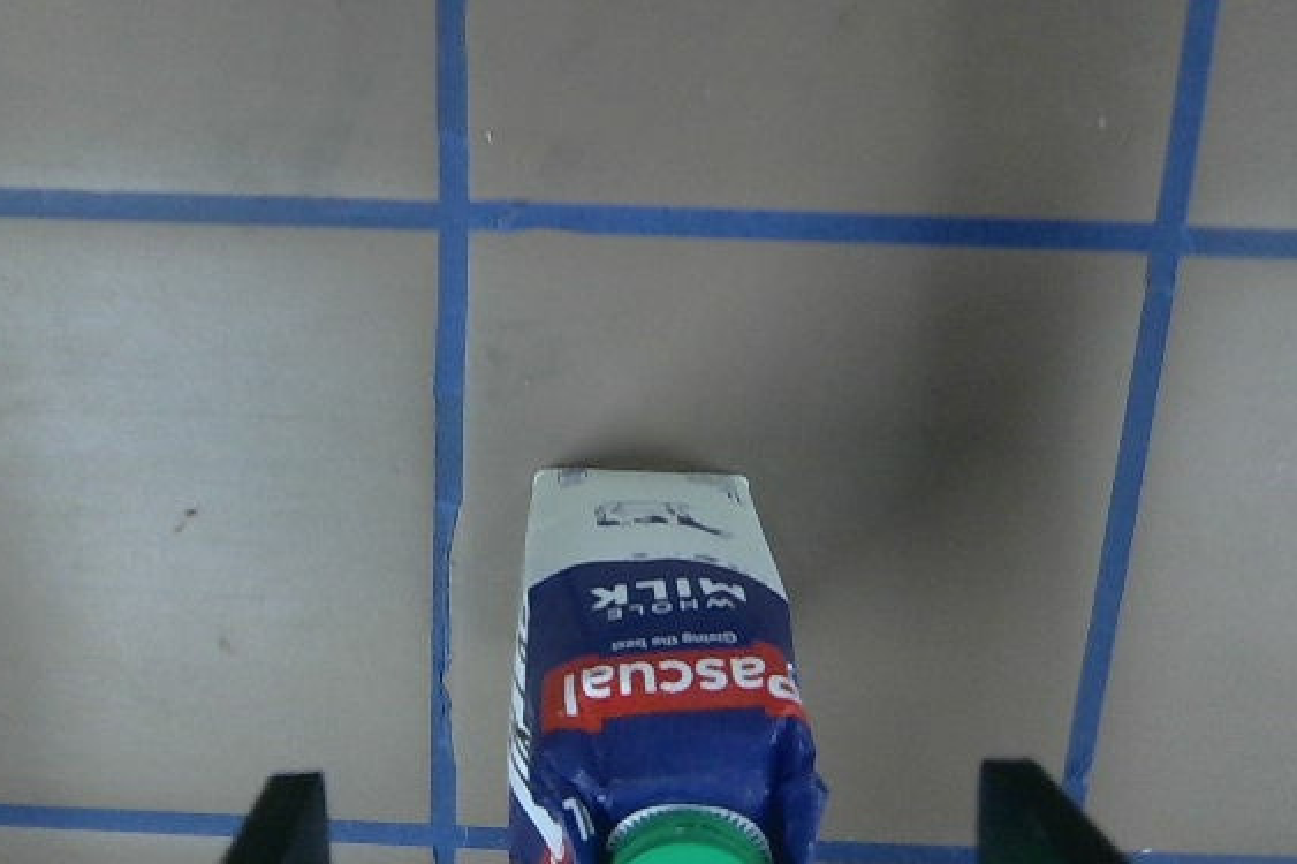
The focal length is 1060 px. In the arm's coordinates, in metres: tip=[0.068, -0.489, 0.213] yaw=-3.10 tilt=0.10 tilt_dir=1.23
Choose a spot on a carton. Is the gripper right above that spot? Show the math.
Carton: pixel (660, 694)
Spot straight below the gripper: (633, 575)
Error right in the image ≈ 0.005 m
Error up in the image ≈ -0.010 m
Image right, in the arm's axes = (cos(yaw), sin(yaw)) = (cos(-3.10), sin(-3.10)) = (-0.999, -0.042)
Image up, in the arm's axes = (-sin(yaw), cos(yaw)) = (0.042, -0.999)
Move = error right × image right + error up × image up = 0.005 × (-0.999, -0.042) + (-0.010) × (0.042, -0.999) = (-0.005, 0.010) m
Goal = tip + move = (0.068, -0.489) + (-0.005, 0.010) = (0.063, -0.479) m
Length of the move = √((-0.005)² + 0.010²) = 0.011 m
Lined up (within 0.02 m)? 0.011 < 0.02, so yes
